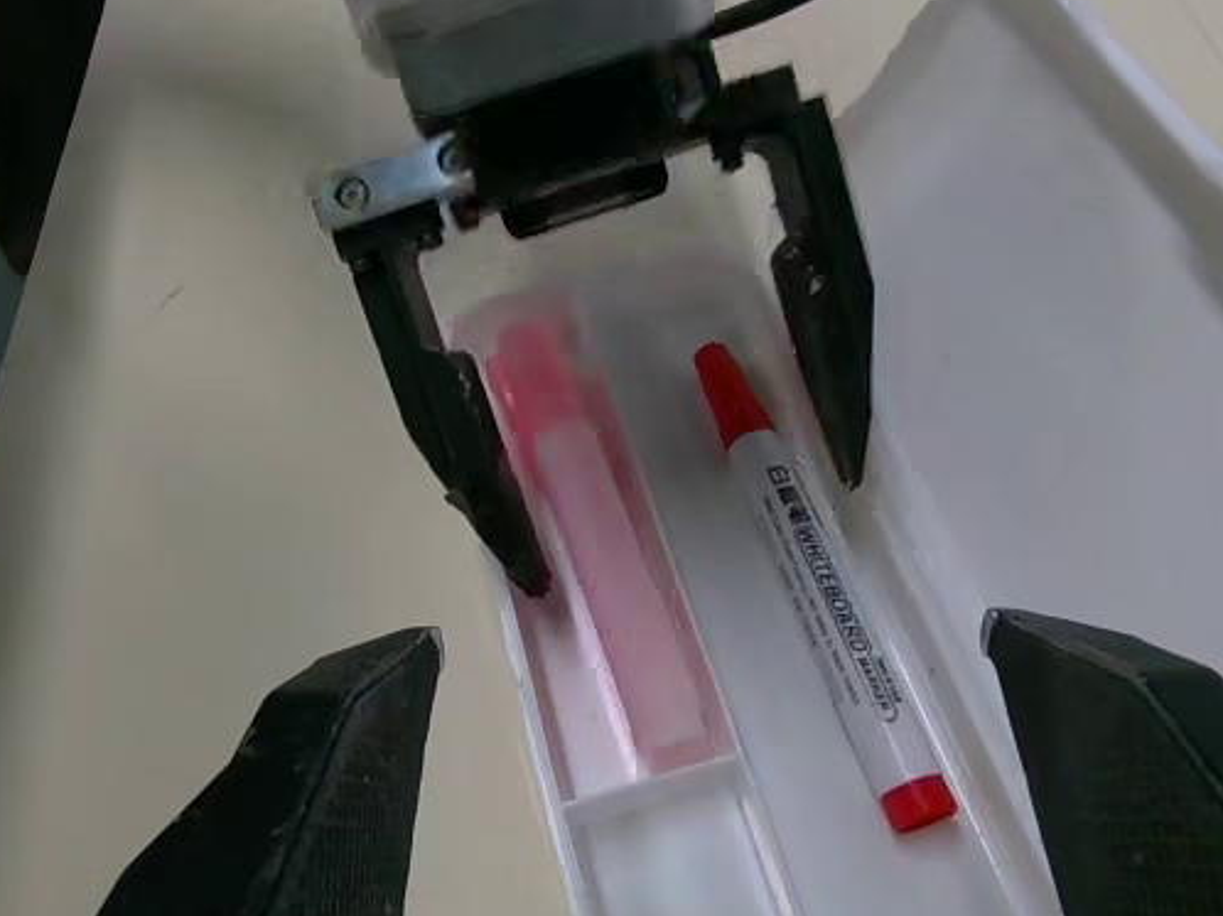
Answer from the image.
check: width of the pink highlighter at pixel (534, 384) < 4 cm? yes
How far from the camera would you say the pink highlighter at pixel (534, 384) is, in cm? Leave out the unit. 24.7
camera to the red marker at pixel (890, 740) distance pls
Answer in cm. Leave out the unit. 20.1
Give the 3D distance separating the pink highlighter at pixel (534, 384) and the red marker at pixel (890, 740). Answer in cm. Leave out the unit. 12.2
